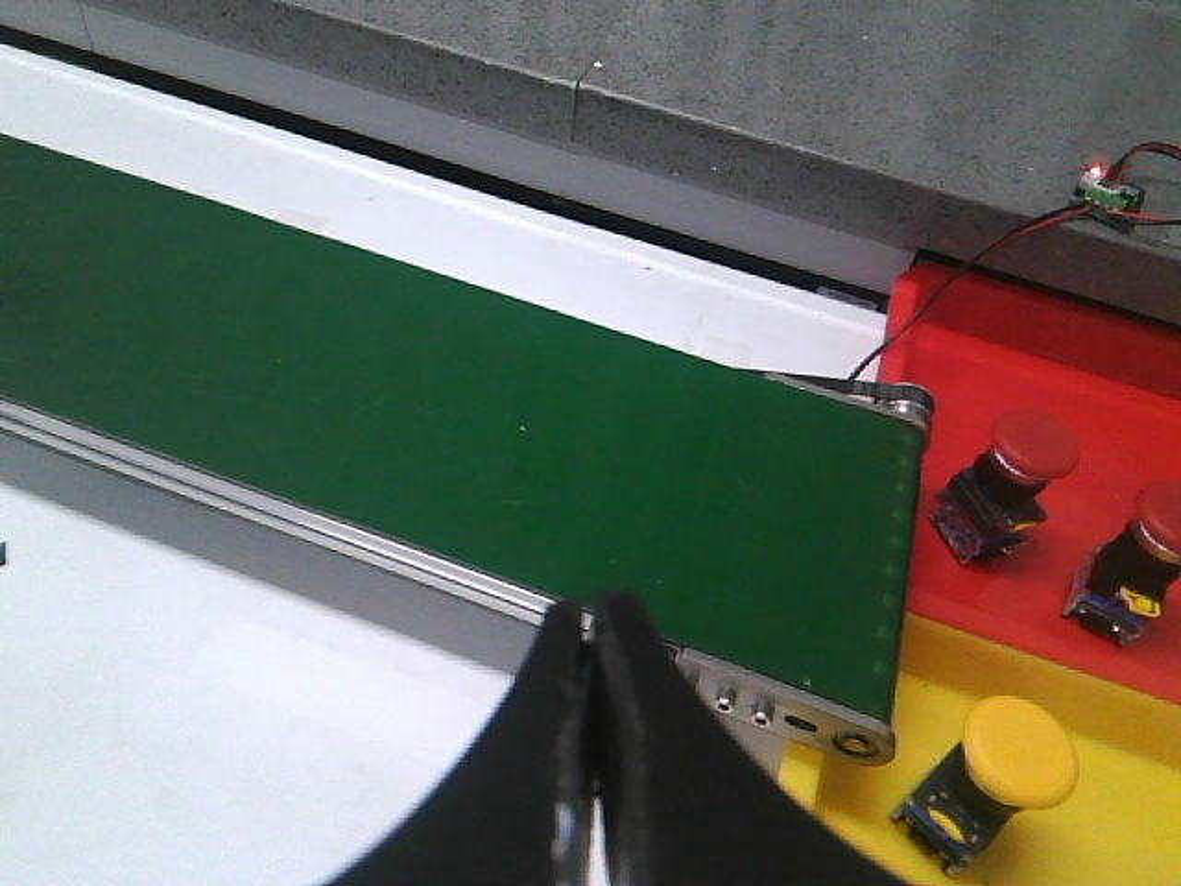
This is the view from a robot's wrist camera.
Test: the red button at x=1036, y=443 width greater than 0.023 m? yes
what is distance of the grey speckled stone ledge at x=925, y=124 to the camera
Use metres. Round it. Just the number. 0.54
